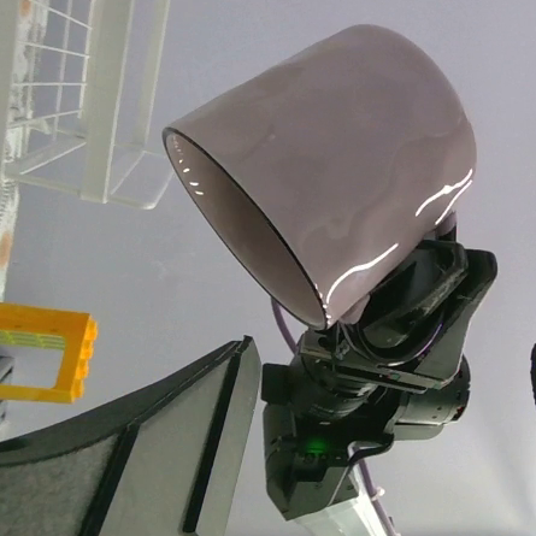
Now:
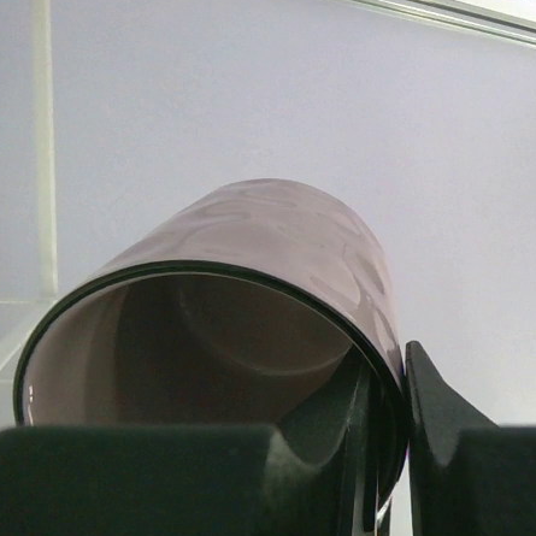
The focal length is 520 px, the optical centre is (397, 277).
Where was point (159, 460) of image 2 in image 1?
on the gripper
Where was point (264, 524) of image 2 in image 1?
on the gripper
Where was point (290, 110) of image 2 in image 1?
[388, 18]
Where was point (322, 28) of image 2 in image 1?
out of view
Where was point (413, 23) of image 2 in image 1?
out of view
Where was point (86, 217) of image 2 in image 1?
[177, 80]
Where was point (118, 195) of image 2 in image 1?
[211, 65]
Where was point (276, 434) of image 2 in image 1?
on the gripper
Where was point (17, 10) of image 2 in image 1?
out of view
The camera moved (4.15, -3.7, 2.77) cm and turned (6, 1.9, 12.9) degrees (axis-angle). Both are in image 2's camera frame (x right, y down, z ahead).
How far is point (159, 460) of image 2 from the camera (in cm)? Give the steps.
Same point in image 1: it moves with the camera, so can't triangulate
Estimated depth ~ 3.3 cm
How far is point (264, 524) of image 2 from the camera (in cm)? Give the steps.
Same point in image 1: it moves with the camera, so can't triangulate
Estimated depth ~ 3.3 cm
